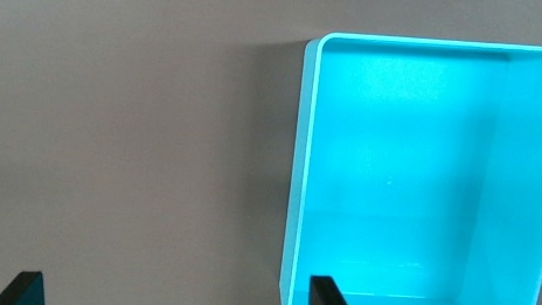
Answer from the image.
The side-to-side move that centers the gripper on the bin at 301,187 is 97 millimetres to the right.
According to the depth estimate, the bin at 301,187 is 418 millimetres from the camera.
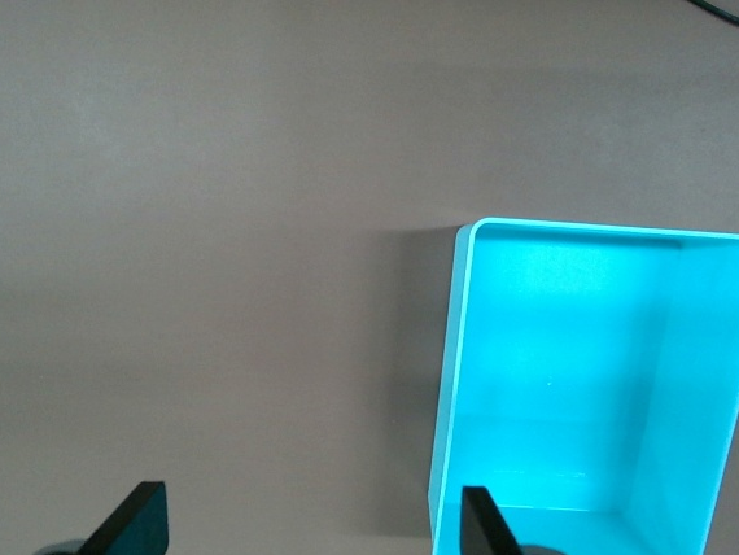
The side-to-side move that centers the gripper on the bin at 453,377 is 99 millimetres to the right.
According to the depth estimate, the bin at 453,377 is 425 millimetres from the camera.
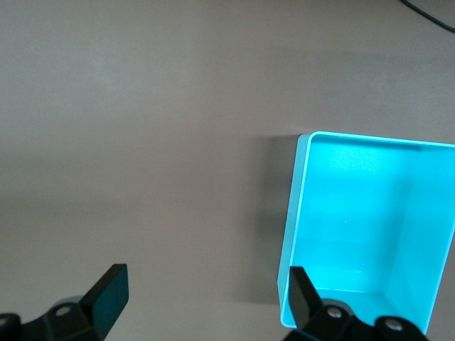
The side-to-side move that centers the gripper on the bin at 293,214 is 119 millimetres to the right.
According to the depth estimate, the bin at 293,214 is 453 millimetres from the camera.
